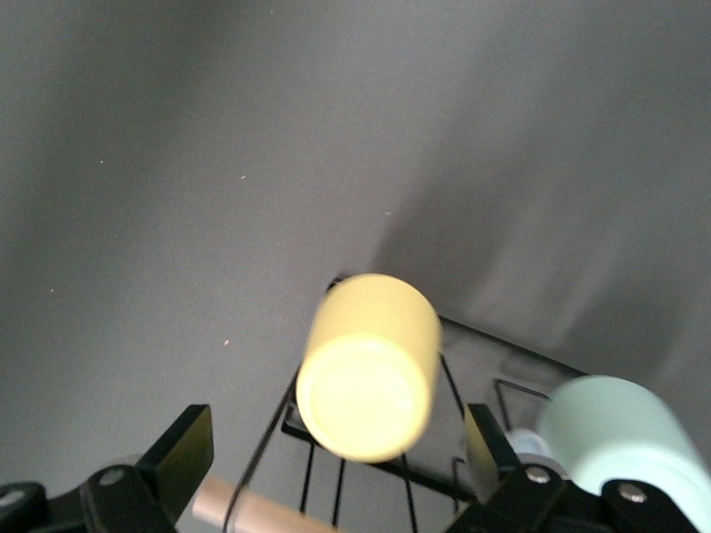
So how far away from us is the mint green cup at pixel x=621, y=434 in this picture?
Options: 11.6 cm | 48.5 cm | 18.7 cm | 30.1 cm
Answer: 18.7 cm
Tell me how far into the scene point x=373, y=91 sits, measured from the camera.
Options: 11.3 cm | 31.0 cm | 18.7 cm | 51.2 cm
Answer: 31.0 cm
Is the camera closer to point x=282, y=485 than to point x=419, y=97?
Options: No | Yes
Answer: No
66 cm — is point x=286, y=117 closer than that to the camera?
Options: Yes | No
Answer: Yes
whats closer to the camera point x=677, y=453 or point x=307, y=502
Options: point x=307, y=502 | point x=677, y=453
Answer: point x=677, y=453
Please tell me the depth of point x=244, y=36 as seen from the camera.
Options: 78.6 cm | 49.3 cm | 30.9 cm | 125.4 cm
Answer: 30.9 cm
